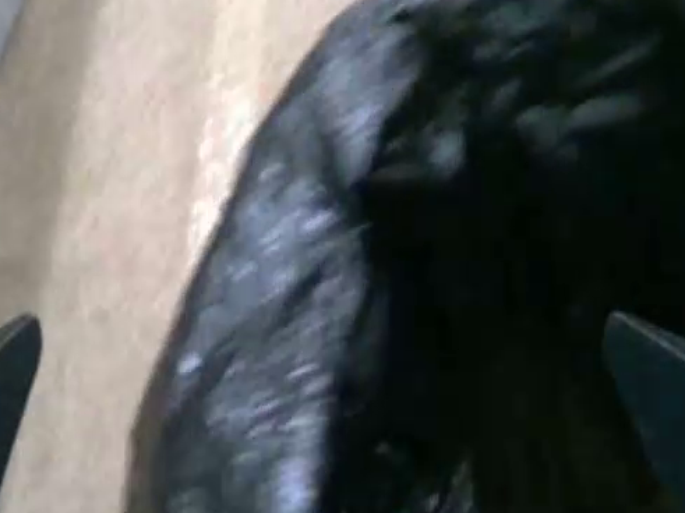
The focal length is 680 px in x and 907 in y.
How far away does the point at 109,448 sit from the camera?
42.7 cm

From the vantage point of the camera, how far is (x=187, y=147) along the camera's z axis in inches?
20.38

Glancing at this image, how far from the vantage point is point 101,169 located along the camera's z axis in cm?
51.1

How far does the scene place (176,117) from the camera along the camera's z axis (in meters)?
0.528

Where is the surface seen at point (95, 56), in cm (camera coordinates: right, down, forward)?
(-20.3, -12.4, 55.2)

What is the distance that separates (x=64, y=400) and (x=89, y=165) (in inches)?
5.73

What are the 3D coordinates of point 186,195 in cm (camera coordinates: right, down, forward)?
(-11.6, -3.4, 50.1)

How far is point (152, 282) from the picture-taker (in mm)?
474

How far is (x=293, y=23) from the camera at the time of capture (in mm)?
562

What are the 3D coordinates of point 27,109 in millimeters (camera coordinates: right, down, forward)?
(-253, -89, 531)

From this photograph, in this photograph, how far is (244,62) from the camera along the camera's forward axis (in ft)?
1.800

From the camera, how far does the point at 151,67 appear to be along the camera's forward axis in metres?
0.547

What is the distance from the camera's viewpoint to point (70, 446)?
42.6 centimetres
